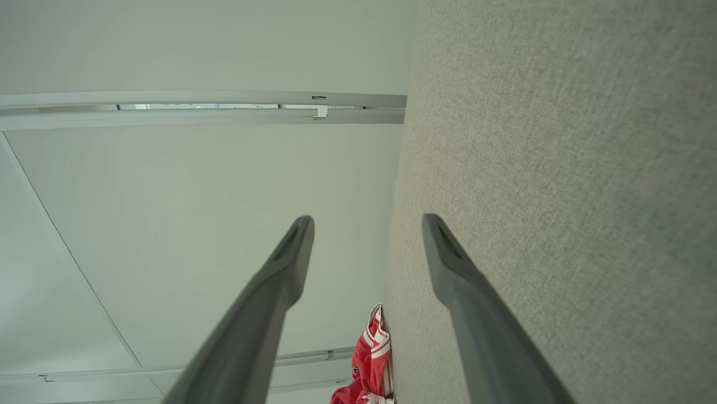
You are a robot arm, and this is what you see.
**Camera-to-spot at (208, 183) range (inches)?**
28.7

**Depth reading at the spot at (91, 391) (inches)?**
41.2

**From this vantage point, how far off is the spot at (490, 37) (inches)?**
6.9

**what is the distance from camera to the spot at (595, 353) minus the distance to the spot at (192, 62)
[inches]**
-19.1

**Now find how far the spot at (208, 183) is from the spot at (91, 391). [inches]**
43.7

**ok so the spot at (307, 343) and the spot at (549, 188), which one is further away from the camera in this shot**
spot at (307, 343)

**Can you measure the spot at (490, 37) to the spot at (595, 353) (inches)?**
7.2

